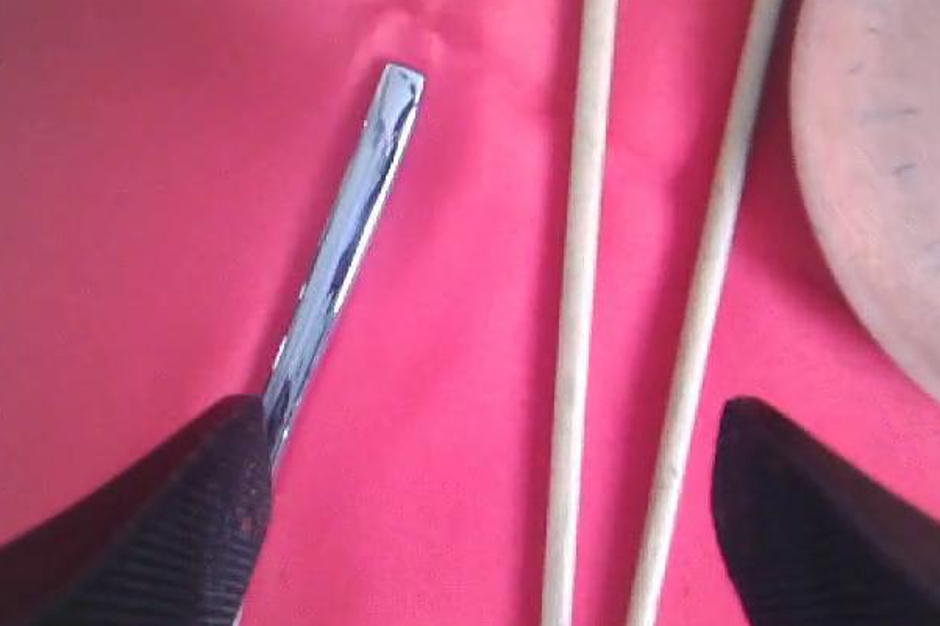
Compared with the jaws, is the matte reddish-brown plate located at (x=914, y=144) on the left or the right? Easy: right.
What's the tool-frame vertical offset between the gripper's line and the matte reddish-brown plate located at (x=914, y=144)? About 3.8 cm up.
What distance is the matte reddish-brown plate located at (x=914, y=144) from the camera at? 14.9 cm, roughly.
